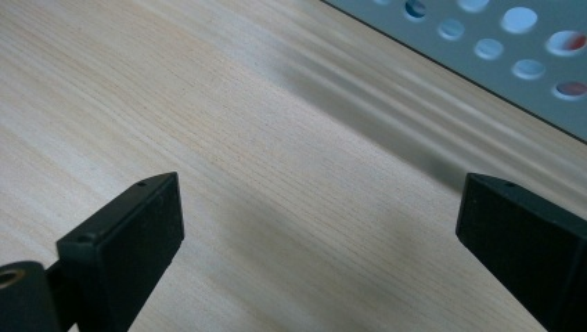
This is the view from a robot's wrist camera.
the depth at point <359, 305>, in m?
0.113
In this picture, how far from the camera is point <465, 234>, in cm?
8.8
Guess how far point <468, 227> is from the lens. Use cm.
8.7
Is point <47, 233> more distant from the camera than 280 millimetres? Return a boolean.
False
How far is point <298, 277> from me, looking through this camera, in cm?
11.6
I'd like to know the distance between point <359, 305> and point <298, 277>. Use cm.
2.5
